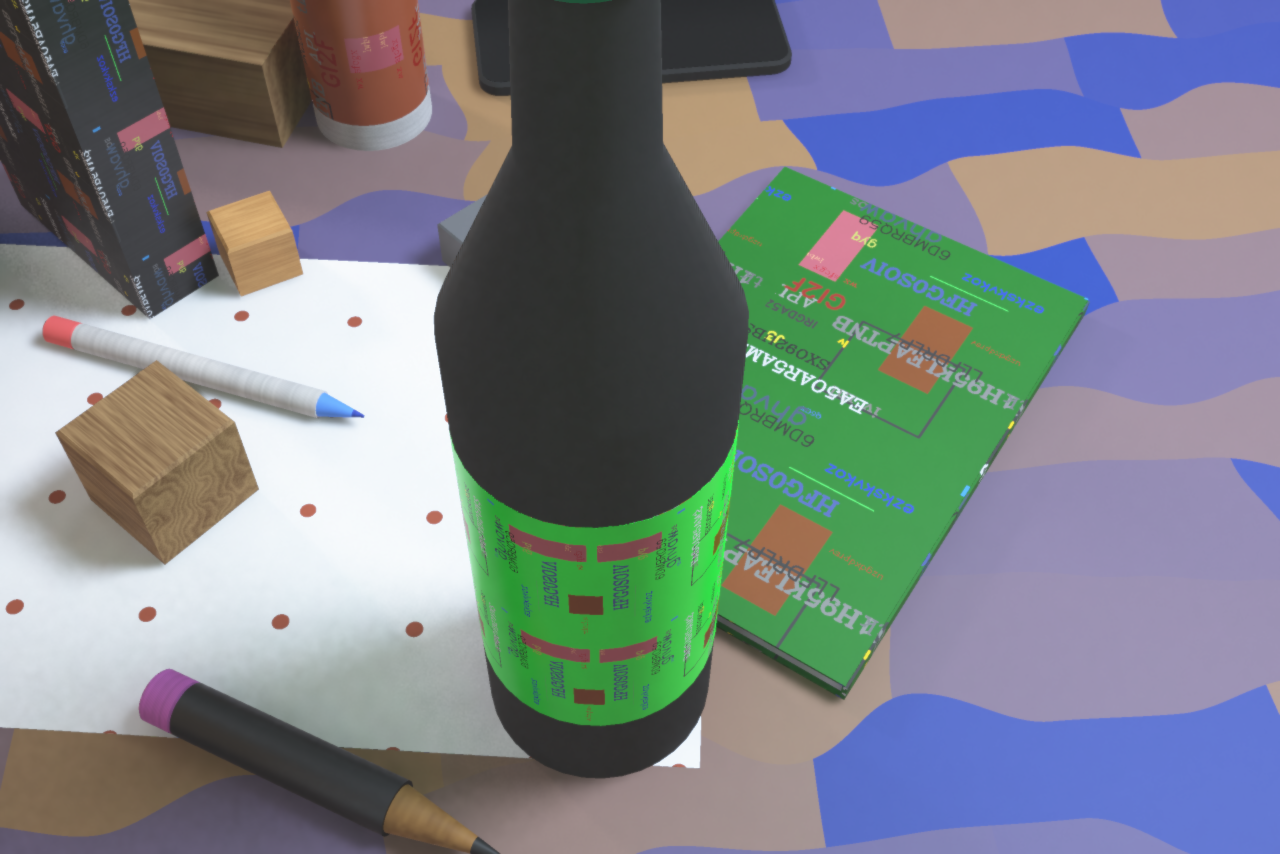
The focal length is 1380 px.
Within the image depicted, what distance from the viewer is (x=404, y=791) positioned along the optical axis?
0.435 metres

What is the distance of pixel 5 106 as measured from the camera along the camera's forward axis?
541mm

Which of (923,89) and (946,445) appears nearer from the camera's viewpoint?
(946,445)

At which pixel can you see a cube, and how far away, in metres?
[255,243], 0.568 metres

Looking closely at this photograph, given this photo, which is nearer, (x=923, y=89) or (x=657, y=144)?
(x=657, y=144)

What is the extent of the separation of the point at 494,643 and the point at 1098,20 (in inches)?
19.45

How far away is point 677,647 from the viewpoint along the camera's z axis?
402mm

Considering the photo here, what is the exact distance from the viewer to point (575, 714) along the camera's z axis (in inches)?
16.49

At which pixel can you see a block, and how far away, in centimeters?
(159,460), 47.8 centimeters

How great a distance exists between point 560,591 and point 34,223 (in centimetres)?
37.7

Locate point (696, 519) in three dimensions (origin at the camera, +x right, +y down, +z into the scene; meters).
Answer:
(0.015, 0.024, 0.354)

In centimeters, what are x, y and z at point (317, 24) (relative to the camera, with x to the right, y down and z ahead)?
(-13.9, -17.3, 59.2)

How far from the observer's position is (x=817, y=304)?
0.574m

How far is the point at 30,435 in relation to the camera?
539mm

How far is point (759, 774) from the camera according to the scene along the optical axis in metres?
0.457

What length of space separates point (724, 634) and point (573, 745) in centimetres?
7.8

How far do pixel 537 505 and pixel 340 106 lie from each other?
0.353 meters

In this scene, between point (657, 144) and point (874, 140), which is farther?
point (874, 140)

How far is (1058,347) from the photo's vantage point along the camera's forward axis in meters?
0.563
